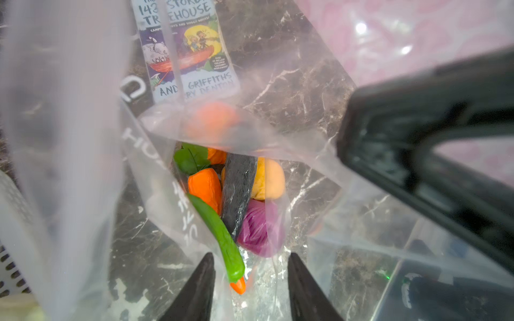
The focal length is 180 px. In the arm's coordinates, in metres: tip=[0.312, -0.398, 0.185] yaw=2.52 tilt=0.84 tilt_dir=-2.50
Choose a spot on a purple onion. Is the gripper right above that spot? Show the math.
Purple onion: pixel (261, 230)
Spot straight below the gripper: (208, 239)
Gap right in the picture ≈ 0.055 m
Gap up in the picture ≈ 0.011 m
Picture right, in the arm's axes = (cos(yaw), sin(yaw)) = (cos(2.52), sin(2.52)) = (-0.813, 0.582)
Picture up, in the arm's axes = (-sin(yaw), cos(yaw)) = (-0.582, -0.813)
Move = gap right * picture right + gap up * picture up = 0.055 * (-0.813, 0.582) + 0.011 * (-0.582, -0.813) = (-0.051, 0.023) m
Goal = tip + move = (0.312, -0.398) + (-0.051, 0.023) = (0.261, -0.375) m
Distance to move = sqrt((-0.051)^2 + 0.023^2) = 0.056 m
Lined up (within 0.02 m)? 0.056 >= 0.02, so no
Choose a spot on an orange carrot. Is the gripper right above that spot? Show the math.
Orange carrot: pixel (205, 188)
Spot straight below the gripper: (208, 239)
Gap right in the picture ≈ -0.014 m
Gap up in the picture ≈ 0.057 m
Picture right, in the arm's axes = (cos(yaw), sin(yaw)) = (cos(2.52), sin(2.52)) = (-0.813, 0.582)
Picture up, in the arm's axes = (-sin(yaw), cos(yaw)) = (-0.582, -0.813)
Move = gap right * picture right + gap up * picture up = -0.014 * (-0.813, 0.582) + 0.057 * (-0.582, -0.813) = (-0.022, -0.054) m
Goal = tip + move = (0.312, -0.398) + (-0.022, -0.054) = (0.290, -0.452) m
Distance to move = sqrt((-0.022)^2 + (-0.054)^2) = 0.058 m
Lined up (within 0.02 m)? 0.058 >= 0.02, so no
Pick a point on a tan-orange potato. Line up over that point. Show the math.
Tan-orange potato: pixel (271, 178)
Spot straight below the gripper: (208, 239)
Gap right in the picture ≈ 0.075 m
Gap up in the picture ≈ 0.074 m
Picture right, in the arm's axes = (cos(yaw), sin(yaw)) = (cos(2.52), sin(2.52)) = (-0.813, 0.582)
Picture up, in the arm's axes = (-sin(yaw), cos(yaw)) = (-0.582, -0.813)
Move = gap right * picture right + gap up * picture up = 0.075 * (-0.813, 0.582) + 0.074 * (-0.582, -0.813) = (-0.104, -0.017) m
Goal = tip + move = (0.312, -0.398) + (-0.104, -0.017) = (0.208, -0.415) m
Distance to move = sqrt((-0.104)^2 + (-0.017)^2) = 0.105 m
Lined up before moving (within 0.02 m)? 0.105 >= 0.02, so no
